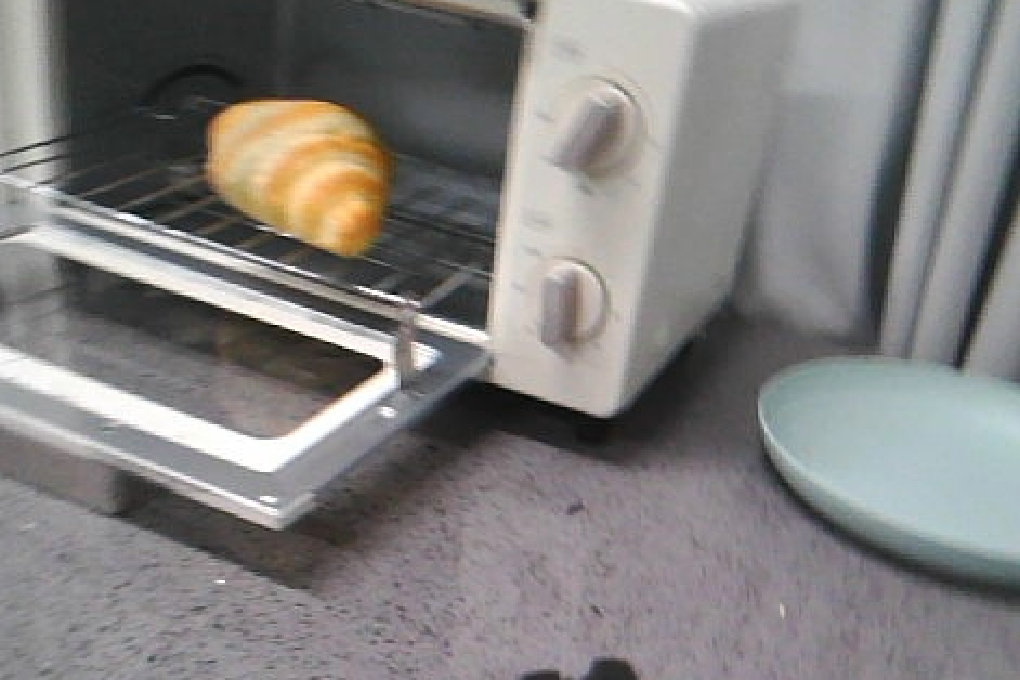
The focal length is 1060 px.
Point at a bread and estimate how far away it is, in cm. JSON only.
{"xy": [304, 167], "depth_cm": 47.8}
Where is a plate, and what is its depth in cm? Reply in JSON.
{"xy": [977, 479], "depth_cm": 52.8}
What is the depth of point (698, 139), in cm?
45.6
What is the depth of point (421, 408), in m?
0.44
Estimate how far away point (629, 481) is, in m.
0.48
